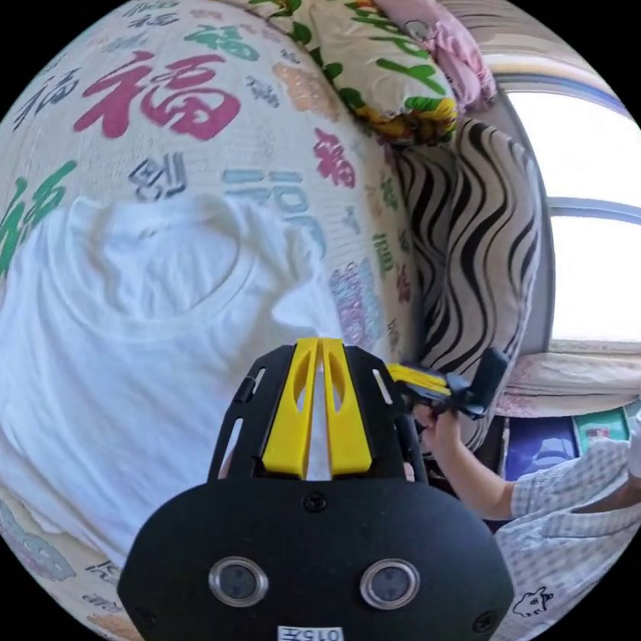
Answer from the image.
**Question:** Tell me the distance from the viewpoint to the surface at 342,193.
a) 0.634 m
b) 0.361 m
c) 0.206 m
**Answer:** b) 0.361 m

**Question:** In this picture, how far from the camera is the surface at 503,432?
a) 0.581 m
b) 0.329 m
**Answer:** a) 0.581 m

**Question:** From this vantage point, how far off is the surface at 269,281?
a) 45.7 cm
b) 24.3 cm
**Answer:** b) 24.3 cm

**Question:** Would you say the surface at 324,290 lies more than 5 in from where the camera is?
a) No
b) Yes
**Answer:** b) Yes

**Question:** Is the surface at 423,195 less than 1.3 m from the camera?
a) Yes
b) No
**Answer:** a) Yes

